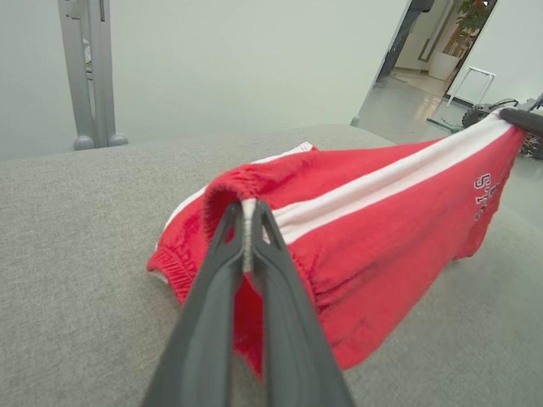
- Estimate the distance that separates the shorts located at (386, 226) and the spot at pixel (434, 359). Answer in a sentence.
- The 3D distance between the shorts located at (386, 226) and the spot at pixel (434, 359) comes to 14.6 centimetres.
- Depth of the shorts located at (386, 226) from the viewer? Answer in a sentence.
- The shorts located at (386, 226) has a depth from the camera of 14.0 centimetres.
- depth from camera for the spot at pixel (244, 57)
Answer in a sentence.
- Seen from the camera, the spot at pixel (244, 57) lies at a depth of 68.4 centimetres.
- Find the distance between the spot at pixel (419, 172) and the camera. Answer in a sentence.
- From the lens, the spot at pixel (419, 172) is about 17.7 centimetres away.
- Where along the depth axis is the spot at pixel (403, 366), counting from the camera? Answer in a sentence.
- The range from the camera to the spot at pixel (403, 366) is 20.5 centimetres.
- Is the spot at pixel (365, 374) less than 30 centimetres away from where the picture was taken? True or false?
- True
